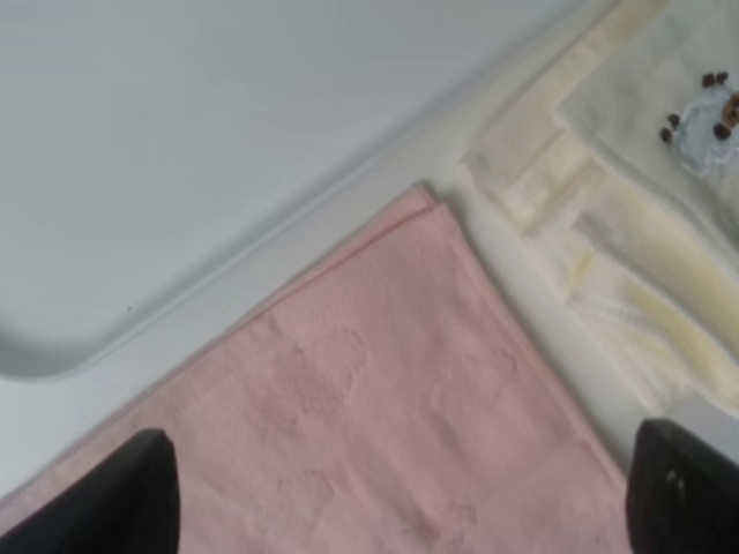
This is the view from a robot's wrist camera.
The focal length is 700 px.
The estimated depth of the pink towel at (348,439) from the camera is 28.0 cm.
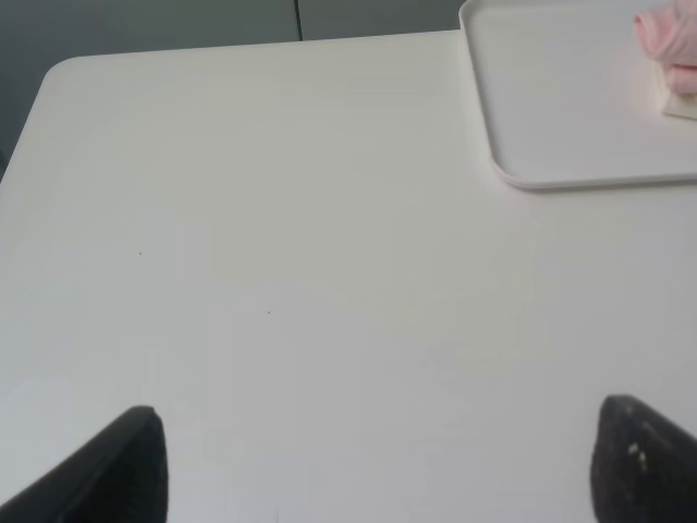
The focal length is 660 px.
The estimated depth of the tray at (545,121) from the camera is 57.5 cm.
